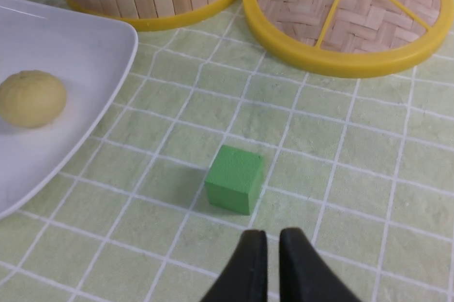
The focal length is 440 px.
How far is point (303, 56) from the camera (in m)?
0.427
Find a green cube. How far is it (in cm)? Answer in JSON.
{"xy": [234, 179], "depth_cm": 31.7}
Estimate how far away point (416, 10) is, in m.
0.456
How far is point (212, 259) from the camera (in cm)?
31.9
